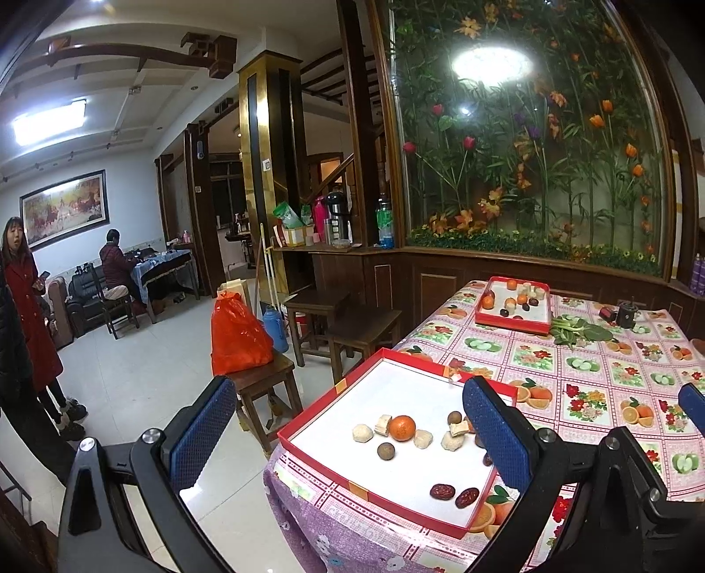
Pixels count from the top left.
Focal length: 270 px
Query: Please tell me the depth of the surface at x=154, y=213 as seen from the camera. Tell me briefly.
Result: 3.7 m.
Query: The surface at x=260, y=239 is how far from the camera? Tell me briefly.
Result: Somewhere near 2.2 m.
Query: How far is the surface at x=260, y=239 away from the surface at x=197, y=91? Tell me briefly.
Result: Just about 2.4 m.
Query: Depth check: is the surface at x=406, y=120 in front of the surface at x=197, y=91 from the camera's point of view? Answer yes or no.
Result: Yes.
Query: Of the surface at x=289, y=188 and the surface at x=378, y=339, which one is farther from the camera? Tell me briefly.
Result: The surface at x=289, y=188 is farther.
